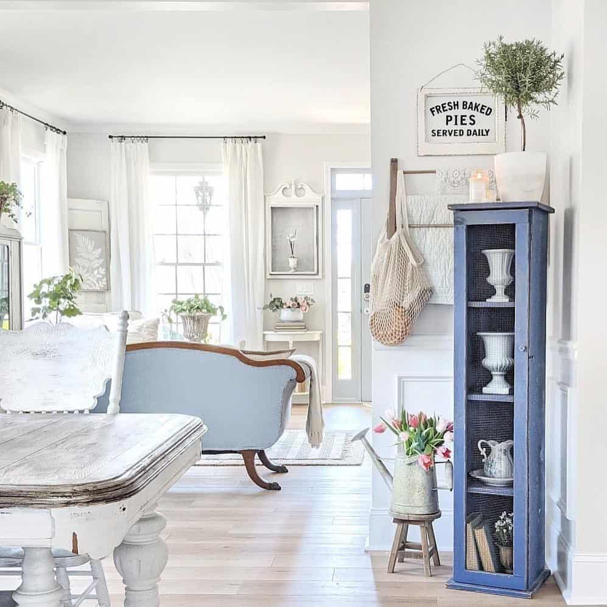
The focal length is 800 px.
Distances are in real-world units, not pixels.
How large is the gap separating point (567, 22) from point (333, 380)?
18.1 feet

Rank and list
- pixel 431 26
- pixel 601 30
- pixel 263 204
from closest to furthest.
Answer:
pixel 601 30 < pixel 431 26 < pixel 263 204

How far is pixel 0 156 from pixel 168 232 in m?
2.22

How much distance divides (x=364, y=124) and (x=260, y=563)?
5560 millimetres

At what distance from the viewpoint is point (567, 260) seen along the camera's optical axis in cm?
322

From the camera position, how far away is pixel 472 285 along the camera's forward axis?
3232 millimetres

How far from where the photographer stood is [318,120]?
8.01 m

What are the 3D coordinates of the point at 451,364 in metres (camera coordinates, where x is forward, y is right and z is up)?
(3.68, 0.68, -0.28)

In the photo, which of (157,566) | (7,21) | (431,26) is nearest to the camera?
(157,566)

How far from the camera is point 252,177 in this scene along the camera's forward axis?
816 cm

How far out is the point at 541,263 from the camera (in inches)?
126

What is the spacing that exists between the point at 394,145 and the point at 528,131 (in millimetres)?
606

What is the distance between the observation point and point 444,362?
367 cm

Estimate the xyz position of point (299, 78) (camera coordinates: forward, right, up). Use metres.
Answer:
(6.44, -0.03, 1.81)

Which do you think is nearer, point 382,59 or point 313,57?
point 382,59

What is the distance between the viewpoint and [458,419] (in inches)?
127

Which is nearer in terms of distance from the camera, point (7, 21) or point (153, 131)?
point (7, 21)

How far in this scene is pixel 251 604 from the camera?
302cm

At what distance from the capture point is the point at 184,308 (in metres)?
7.59

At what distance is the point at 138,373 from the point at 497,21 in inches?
107

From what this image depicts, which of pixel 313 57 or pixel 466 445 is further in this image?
pixel 313 57

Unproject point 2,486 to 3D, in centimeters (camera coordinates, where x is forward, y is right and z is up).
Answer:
(144, -54, -33)

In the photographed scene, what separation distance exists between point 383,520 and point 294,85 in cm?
411
